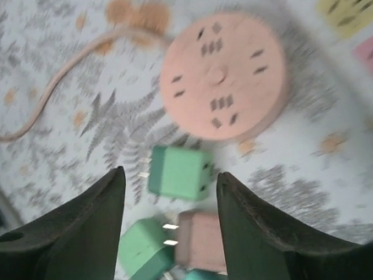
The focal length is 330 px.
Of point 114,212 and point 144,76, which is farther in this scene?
point 144,76

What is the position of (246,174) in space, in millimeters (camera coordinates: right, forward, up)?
(48, 270, -27)

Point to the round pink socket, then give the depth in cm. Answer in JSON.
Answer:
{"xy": [223, 74], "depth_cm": 25.3}

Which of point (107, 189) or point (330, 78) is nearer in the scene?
point (107, 189)

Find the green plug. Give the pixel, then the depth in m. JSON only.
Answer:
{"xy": [182, 174], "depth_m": 0.263}

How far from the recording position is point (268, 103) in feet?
0.78

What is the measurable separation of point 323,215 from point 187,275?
11.1 centimetres

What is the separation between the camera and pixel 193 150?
0.874 ft

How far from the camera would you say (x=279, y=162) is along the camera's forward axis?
26.0 cm

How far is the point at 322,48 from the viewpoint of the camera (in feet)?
0.75

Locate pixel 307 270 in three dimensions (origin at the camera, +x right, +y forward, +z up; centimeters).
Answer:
(1.8, 5.0, -1.9)

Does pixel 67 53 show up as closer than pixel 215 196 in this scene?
No

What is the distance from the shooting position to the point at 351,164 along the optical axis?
0.24 m

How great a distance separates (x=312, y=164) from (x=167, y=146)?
11.2cm

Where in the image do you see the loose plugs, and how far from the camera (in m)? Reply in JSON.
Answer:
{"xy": [182, 260], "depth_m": 0.256}

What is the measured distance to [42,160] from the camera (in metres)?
0.36

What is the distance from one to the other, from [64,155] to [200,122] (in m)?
0.17

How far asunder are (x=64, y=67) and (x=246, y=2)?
20.1 centimetres

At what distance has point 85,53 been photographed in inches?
13.63

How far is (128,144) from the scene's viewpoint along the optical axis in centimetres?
31.8
